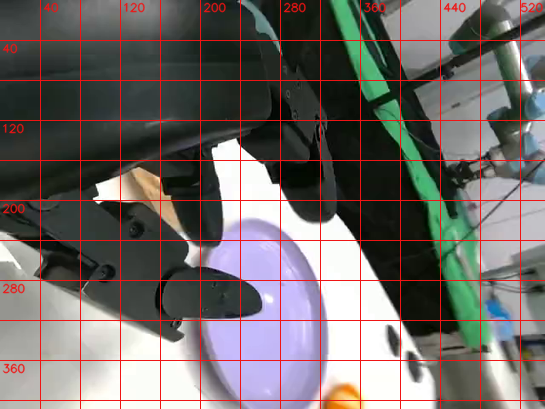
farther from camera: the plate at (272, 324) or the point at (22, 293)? the plate at (272, 324)
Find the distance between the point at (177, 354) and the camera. 10.4 inches
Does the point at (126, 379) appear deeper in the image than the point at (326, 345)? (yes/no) no
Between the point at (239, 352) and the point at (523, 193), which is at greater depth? the point at (523, 193)
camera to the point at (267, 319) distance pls 14.0 inches
